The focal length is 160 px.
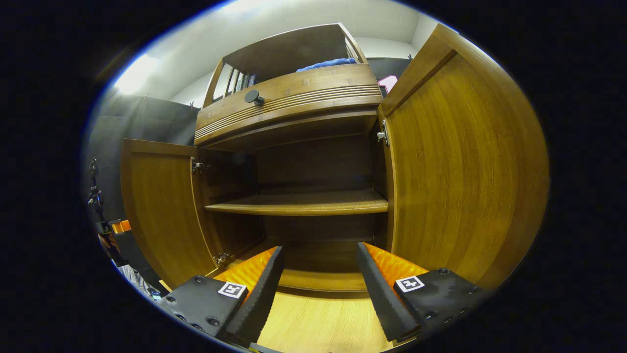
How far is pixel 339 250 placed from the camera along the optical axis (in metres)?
0.612

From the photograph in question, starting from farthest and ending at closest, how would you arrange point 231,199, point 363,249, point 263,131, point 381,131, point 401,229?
point 231,199 → point 263,131 → point 381,131 → point 401,229 → point 363,249

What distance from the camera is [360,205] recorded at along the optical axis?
345 mm

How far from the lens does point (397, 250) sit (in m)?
0.243

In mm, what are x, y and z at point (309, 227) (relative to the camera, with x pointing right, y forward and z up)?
(-26, 728, -257)

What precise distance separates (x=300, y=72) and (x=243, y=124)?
216mm

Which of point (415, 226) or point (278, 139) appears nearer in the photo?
point (415, 226)

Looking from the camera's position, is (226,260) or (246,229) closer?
(226,260)

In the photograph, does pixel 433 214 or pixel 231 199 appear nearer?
pixel 433 214

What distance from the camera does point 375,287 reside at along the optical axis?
0.078 metres

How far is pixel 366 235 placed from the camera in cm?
66.6

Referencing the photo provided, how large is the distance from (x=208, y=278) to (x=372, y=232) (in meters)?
0.713

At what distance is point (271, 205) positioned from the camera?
428 millimetres

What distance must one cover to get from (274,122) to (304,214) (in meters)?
0.254

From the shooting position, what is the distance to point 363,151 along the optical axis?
63.2 centimetres

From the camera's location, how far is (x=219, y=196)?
0.510 meters

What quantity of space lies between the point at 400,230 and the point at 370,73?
0.399m

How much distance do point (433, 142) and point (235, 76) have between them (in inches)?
36.33

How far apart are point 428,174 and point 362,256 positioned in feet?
0.413

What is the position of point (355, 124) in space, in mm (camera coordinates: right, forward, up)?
(113, 394, 174)

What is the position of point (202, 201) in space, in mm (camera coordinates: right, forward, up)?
(-385, 432, -80)

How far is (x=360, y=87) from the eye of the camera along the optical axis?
0.919 feet

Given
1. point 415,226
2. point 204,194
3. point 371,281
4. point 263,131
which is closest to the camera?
point 371,281
